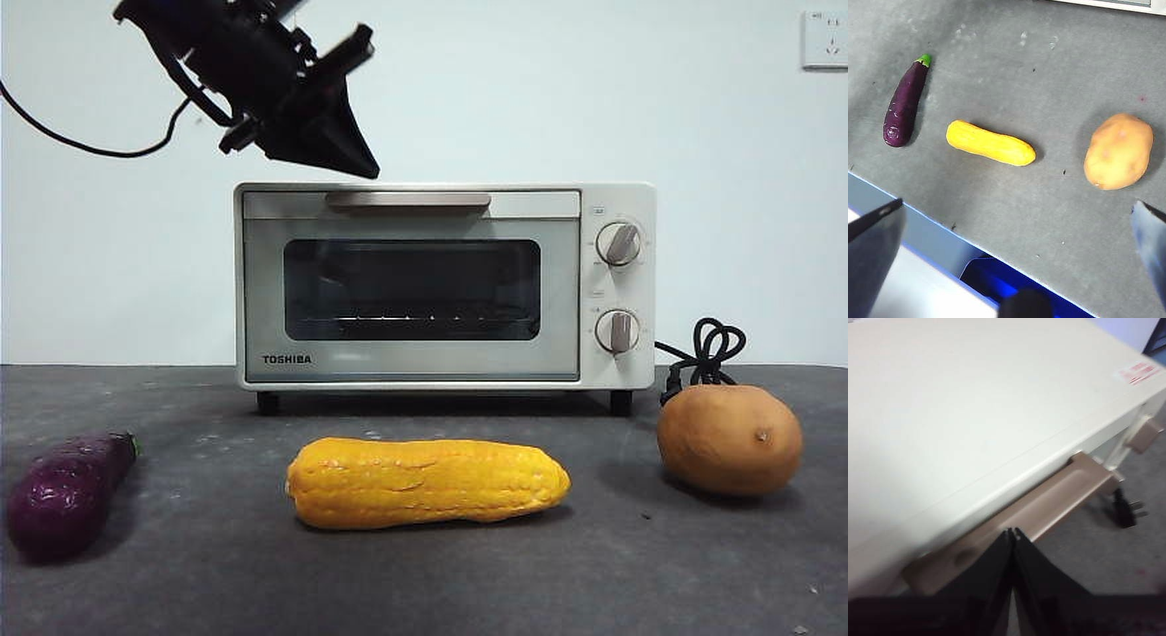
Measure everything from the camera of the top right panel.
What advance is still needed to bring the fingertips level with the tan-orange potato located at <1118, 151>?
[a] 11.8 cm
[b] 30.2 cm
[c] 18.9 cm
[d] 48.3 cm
[c]
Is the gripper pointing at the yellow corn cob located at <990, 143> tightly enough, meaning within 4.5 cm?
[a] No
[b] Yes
[a]
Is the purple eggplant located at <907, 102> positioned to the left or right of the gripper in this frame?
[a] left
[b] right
[a]
